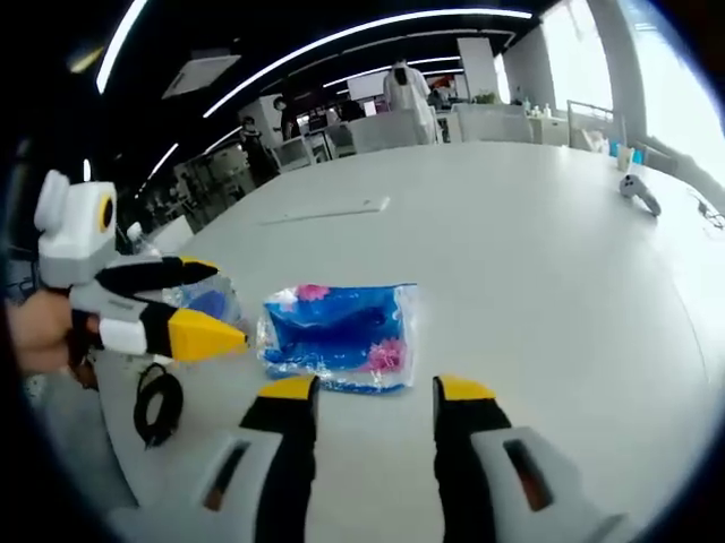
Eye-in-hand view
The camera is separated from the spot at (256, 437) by 5.1 cm.
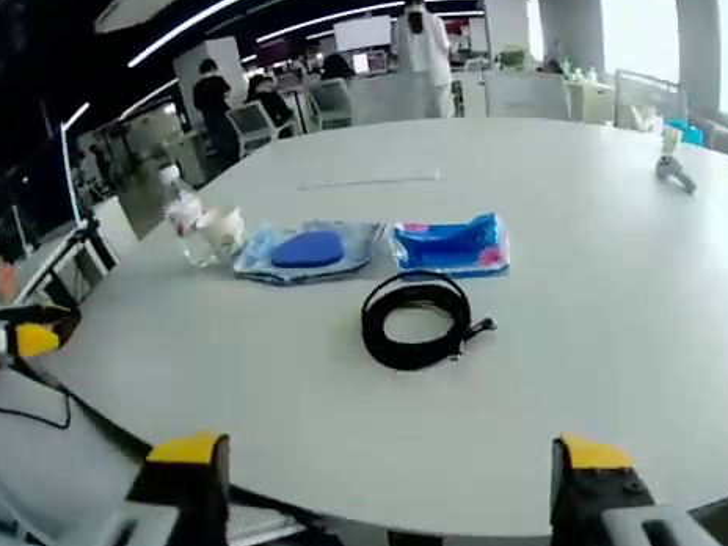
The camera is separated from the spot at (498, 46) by 406.0 cm.
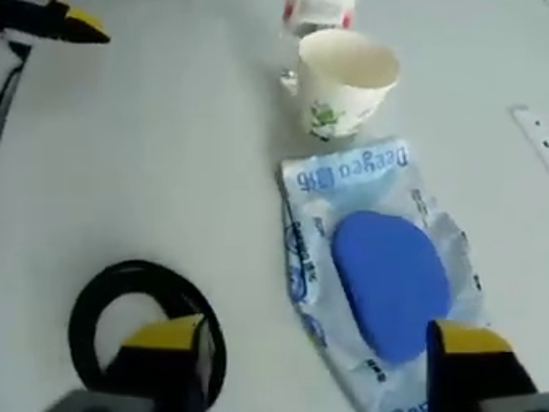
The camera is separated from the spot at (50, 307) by 19.6 cm.
